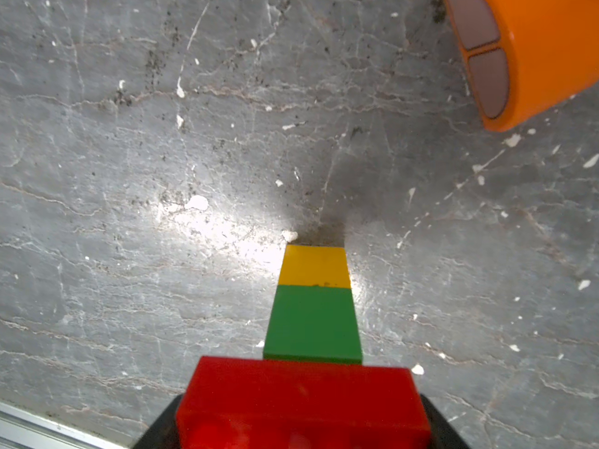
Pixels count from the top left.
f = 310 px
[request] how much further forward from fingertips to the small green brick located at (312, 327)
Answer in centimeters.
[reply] 2.2 cm.
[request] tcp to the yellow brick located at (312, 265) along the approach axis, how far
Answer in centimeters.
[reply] 6.2 cm forward.
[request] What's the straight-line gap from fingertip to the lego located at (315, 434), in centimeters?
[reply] 1.9 cm away.
